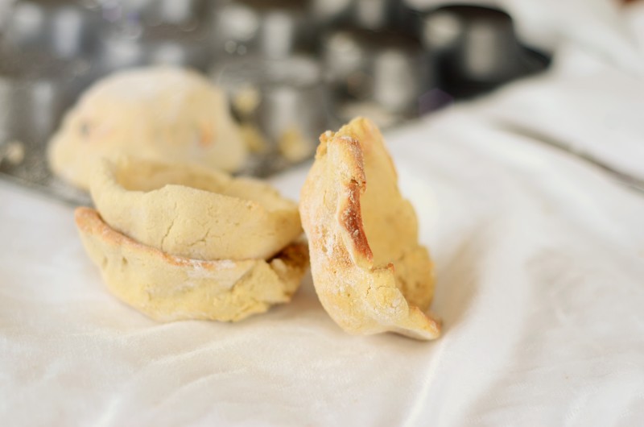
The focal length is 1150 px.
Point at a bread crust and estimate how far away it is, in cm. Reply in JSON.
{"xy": [189, 276], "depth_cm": 34.1}
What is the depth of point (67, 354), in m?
0.331
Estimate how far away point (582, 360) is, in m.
0.342
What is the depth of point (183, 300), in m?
0.345
